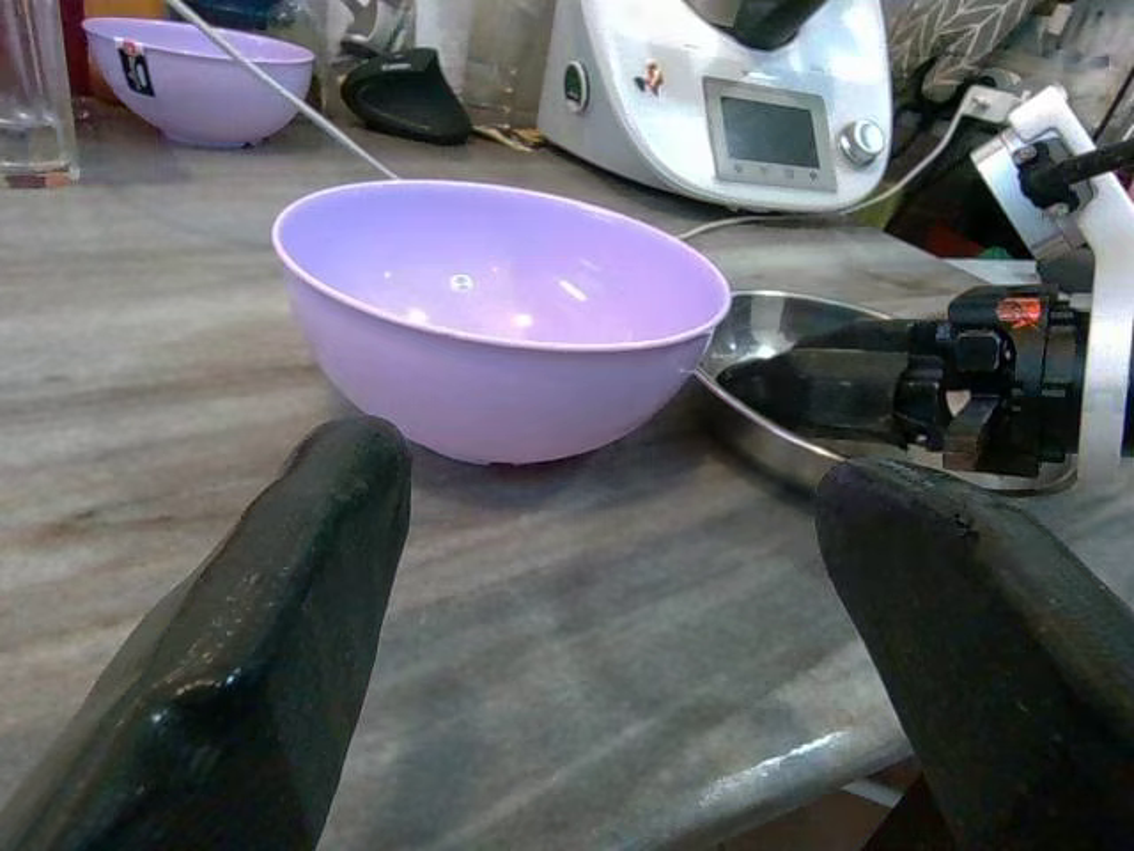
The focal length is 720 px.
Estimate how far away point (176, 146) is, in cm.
47.1
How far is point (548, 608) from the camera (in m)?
0.186
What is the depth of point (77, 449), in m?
0.205
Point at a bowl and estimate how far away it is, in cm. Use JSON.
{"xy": [498, 311], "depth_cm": 29.0}
